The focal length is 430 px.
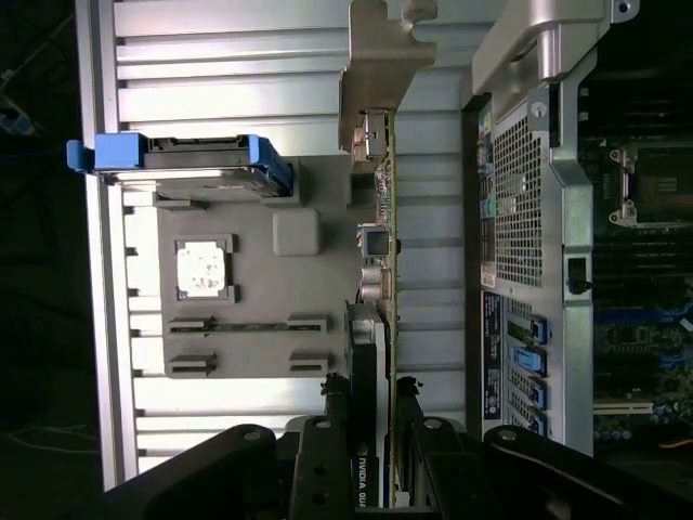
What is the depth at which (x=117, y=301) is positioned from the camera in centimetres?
41.6

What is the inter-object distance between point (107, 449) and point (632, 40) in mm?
577

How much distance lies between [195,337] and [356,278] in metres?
0.16

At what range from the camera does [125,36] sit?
1.335 feet

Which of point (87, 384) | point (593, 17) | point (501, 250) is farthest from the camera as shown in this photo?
point (87, 384)

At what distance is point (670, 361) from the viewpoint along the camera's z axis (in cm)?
38.4

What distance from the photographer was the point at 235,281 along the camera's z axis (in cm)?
40.5

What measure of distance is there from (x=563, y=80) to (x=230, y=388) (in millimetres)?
372

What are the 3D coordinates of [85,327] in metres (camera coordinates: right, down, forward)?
(-0.801, 0.192, 1.300)

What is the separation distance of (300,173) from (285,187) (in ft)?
0.09

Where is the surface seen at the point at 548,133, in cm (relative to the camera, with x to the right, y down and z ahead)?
(11.8, -7.7, 24.6)

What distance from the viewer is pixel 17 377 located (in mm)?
1329

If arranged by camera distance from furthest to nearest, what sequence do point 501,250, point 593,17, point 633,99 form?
point 633,99 → point 501,250 → point 593,17

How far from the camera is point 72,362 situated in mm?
1312

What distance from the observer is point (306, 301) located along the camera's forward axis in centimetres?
40.5

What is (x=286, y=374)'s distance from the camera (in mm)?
407

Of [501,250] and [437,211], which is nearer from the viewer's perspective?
[501,250]

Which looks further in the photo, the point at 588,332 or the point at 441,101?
the point at 441,101

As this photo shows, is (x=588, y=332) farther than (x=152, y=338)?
No

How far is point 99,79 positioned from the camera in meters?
0.41

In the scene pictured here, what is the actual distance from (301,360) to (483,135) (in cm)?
25.4

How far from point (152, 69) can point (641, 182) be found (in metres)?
0.47

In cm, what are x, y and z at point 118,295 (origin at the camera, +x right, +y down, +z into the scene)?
(-22.3, 2.9, 41.6)
